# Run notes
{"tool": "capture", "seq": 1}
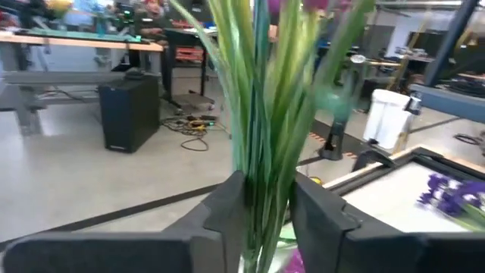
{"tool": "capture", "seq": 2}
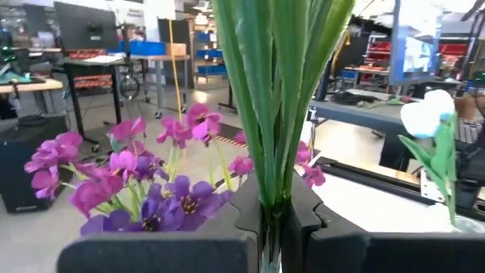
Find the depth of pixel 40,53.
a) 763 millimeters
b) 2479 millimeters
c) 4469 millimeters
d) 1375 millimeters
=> b
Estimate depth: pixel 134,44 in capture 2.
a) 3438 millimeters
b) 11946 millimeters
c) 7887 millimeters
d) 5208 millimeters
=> a
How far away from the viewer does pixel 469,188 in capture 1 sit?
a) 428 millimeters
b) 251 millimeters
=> a
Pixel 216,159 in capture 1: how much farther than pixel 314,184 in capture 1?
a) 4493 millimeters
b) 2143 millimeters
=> b
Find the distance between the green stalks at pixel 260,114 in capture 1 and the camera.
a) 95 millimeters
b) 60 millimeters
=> a
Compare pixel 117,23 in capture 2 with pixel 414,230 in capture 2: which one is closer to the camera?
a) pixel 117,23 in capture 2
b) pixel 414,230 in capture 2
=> b
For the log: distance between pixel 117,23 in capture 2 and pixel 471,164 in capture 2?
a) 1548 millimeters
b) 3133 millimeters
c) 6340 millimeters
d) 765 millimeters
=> b
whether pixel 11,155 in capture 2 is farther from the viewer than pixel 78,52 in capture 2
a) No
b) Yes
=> a
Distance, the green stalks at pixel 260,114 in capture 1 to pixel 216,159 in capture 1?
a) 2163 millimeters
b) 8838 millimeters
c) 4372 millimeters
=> a
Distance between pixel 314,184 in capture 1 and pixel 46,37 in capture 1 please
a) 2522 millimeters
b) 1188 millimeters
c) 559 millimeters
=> a
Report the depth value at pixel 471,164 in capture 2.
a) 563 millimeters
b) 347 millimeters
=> a
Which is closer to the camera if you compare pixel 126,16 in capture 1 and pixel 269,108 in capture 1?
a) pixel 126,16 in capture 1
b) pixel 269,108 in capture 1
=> b
